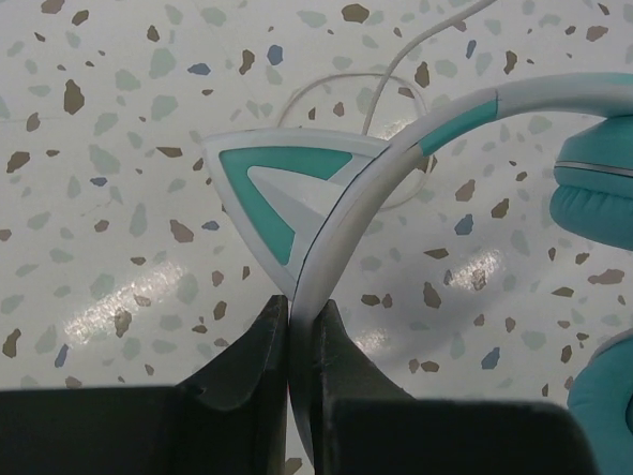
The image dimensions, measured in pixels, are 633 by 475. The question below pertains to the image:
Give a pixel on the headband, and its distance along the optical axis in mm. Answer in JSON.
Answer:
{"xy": [405, 152], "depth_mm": 111}

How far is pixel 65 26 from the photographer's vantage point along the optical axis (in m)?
0.30

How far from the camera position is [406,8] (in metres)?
0.32

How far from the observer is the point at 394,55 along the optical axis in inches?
12.63

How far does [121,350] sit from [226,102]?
0.19 m

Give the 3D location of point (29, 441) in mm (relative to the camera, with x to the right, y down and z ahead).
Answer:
(-24, 17, 35)

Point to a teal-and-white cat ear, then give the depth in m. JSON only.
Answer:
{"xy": [283, 196], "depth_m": 0.119}

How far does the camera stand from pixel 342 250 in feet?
0.39

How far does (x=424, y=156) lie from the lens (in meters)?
0.11

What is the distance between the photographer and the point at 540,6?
0.33m

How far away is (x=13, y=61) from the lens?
30.0cm

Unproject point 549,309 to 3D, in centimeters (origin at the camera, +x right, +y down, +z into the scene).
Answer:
(18.1, 5.6, 31.7)

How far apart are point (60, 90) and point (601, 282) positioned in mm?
433

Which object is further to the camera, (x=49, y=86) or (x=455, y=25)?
(x=455, y=25)

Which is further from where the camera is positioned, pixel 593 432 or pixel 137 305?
pixel 137 305

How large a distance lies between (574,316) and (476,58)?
0.22m

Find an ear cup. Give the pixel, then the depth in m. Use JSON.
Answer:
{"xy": [609, 196], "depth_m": 0.116}

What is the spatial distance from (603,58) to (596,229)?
11.83 inches

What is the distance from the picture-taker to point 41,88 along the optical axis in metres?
0.30

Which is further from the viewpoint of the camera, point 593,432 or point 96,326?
point 96,326
